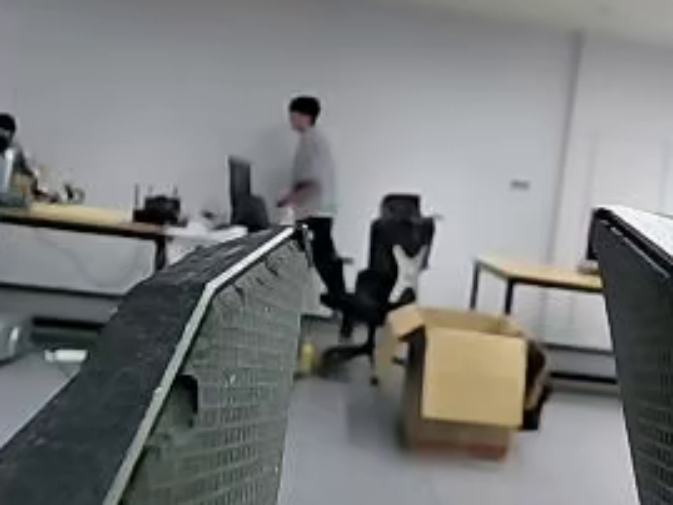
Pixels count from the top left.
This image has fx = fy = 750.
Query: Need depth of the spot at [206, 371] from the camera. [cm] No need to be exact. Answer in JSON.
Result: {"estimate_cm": 7}
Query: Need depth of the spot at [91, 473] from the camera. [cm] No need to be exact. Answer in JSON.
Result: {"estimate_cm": 6}
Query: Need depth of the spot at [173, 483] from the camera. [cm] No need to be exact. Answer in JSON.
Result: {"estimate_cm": 6}
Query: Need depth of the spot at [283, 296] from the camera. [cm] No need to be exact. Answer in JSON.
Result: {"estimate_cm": 9}
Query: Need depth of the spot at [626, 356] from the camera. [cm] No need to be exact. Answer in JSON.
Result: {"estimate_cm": 8}
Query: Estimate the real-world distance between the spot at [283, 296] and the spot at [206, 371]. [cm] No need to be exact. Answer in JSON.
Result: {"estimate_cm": 2}
